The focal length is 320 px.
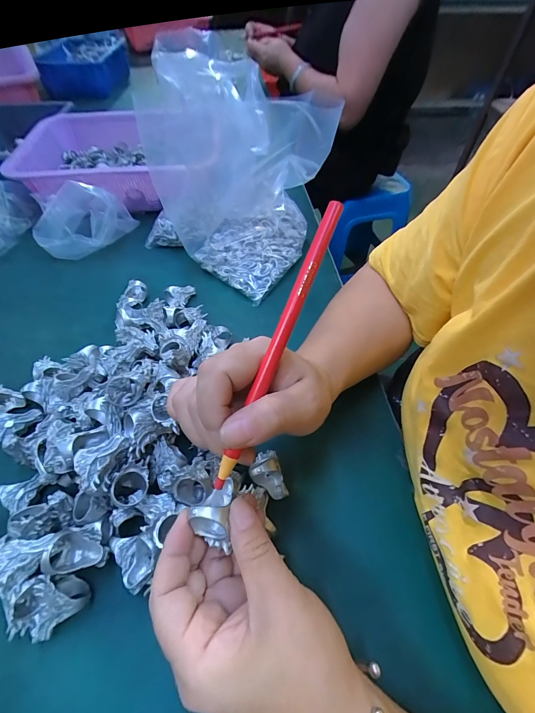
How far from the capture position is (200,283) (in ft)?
1.376

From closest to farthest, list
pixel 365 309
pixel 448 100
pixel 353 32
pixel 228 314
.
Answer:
pixel 365 309 → pixel 228 314 → pixel 353 32 → pixel 448 100

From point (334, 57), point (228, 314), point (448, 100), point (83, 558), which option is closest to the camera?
point (83, 558)

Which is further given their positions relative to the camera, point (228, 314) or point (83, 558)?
point (228, 314)

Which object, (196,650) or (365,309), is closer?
(196,650)

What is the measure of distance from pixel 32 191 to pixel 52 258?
107mm

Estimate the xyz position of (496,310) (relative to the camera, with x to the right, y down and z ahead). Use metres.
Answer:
(0.128, -0.026, 0.178)

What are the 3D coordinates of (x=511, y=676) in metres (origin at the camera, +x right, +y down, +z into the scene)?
(0.119, 0.156, 0.155)

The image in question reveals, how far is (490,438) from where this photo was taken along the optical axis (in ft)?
0.598

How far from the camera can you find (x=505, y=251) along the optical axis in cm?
18.1

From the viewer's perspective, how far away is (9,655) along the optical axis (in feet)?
0.690

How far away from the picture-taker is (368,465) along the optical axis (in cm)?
28.0

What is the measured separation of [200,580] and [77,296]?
36.9 centimetres

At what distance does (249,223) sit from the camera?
0.438 m

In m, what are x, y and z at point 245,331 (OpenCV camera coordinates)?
(-0.026, -0.029, 0.367)

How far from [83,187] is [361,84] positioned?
0.542 metres

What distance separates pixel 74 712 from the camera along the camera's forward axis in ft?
0.640

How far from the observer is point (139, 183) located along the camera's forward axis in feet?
1.488

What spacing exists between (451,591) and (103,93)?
3.693ft

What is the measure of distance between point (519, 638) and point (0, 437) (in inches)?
15.27

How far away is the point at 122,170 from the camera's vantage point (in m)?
0.430

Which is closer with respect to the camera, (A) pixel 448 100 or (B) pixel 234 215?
(B) pixel 234 215

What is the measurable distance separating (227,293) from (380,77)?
591 millimetres
